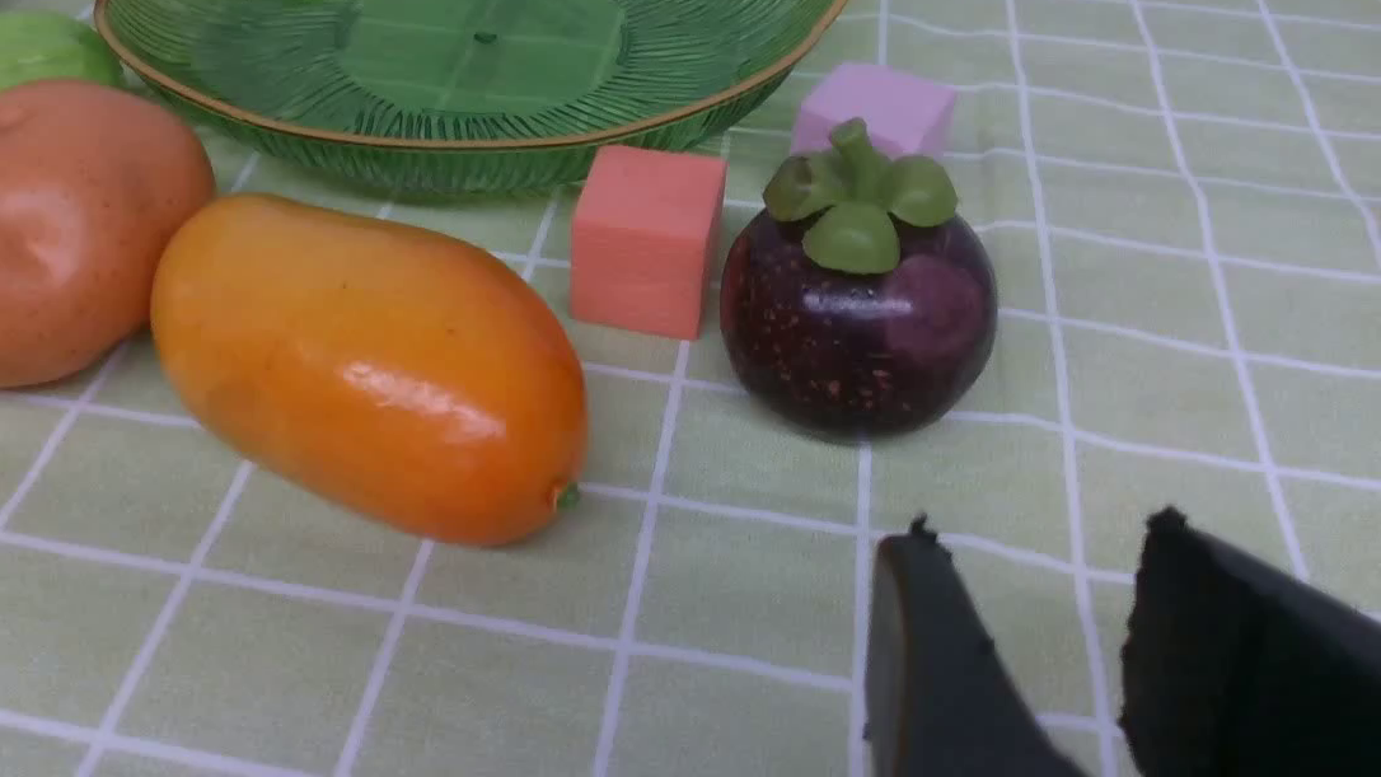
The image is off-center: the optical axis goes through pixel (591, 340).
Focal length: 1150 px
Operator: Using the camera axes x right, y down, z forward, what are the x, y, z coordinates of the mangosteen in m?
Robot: (0.056, -0.011, 0.241)
